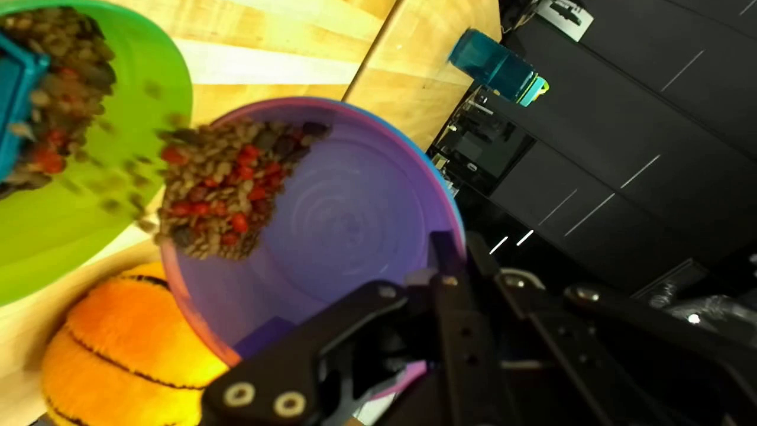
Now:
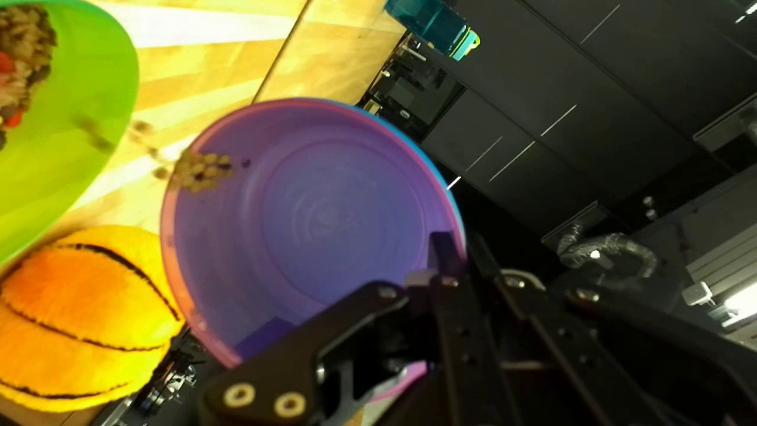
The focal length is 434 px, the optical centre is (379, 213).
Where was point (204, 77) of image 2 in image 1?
hidden
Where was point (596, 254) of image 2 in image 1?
[695, 319]
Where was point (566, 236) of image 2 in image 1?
[657, 297]
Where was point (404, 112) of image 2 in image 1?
[472, 165]
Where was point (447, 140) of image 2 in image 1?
[518, 193]
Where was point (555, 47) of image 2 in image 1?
[631, 95]
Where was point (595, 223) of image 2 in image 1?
[691, 283]
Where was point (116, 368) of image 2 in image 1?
[165, 406]
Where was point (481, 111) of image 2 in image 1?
[553, 163]
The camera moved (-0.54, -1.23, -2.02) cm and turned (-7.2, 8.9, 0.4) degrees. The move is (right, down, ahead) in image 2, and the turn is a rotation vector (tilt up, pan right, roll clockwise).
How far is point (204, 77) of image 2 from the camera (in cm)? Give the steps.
Match in image 1: hidden, so can't triangulate
Depth by eye: about 35.7 cm
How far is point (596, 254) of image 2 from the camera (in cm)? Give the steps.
Match in image 1: (695, 319)
Lens distortion: small
Without the rotation = (695, 319) rotated by (7.2, -8.9, -0.4) degrees = (597, 254)
Parallax in x = 597 - 596 = 1 px, too small to triangulate
Depth by eye: about 561.3 cm
